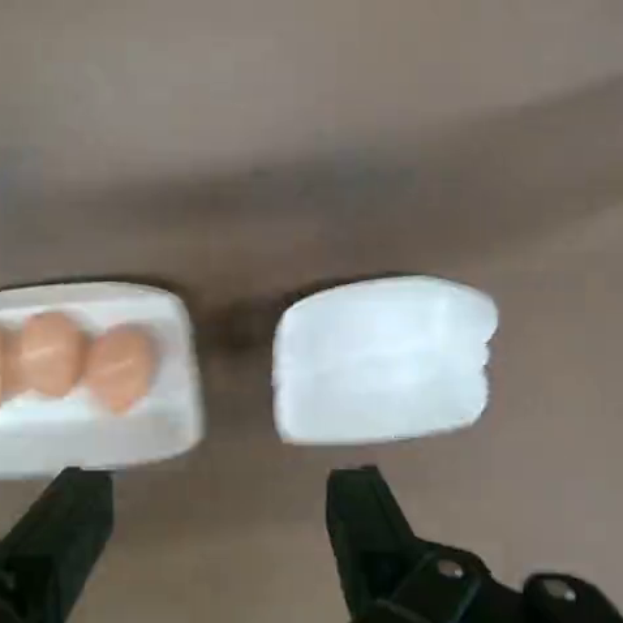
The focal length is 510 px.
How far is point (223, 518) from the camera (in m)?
0.396
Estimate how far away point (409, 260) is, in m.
0.342
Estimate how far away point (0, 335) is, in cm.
30.9
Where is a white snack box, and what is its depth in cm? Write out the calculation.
Location: (382, 357)
Opposite edges: (273, 366), (489, 353)
Size in pixels = sqrt((489 - 273)^2 + (366 - 353)^2) = 216 px
Actual size ≈ 14.6 cm
Depth = focal length * actual size / size in pixels = 510 * 14.6 / 216 = 34.5 cm
